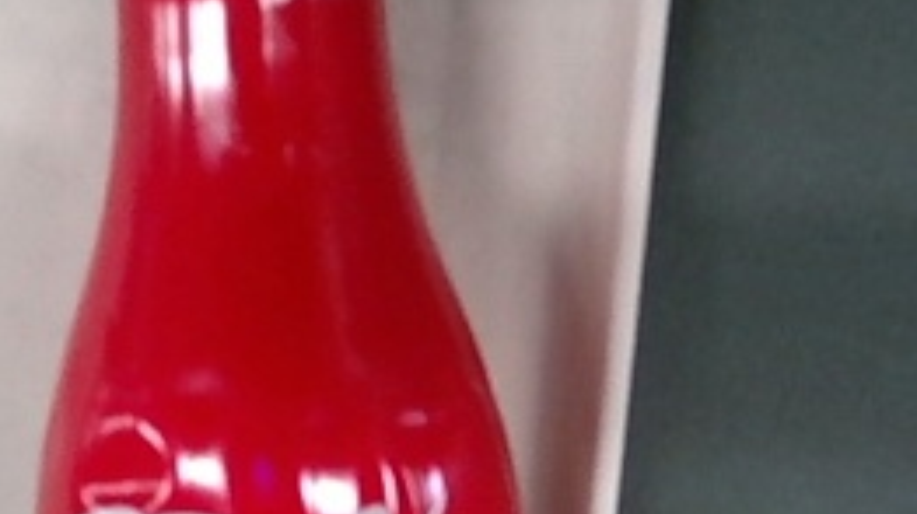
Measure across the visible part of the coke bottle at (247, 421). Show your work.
True size: about 4.9 cm
Edge pixels: (50, 421), (498, 421)
Apparent size = 498 - 50 = 448 px
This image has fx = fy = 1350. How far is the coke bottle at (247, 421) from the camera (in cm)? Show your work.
Depth = focal length * true size / apparent size = 1350 * 4.9 / 448 = 14.8 cm
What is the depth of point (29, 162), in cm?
18.2
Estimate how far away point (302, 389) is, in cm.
13.6
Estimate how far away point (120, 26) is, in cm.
14.7
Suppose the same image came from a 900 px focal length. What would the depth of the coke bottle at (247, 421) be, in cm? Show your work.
Depth = focal length * true size / apparent size = 900 * 4.9 / 448 = 9.8 cm
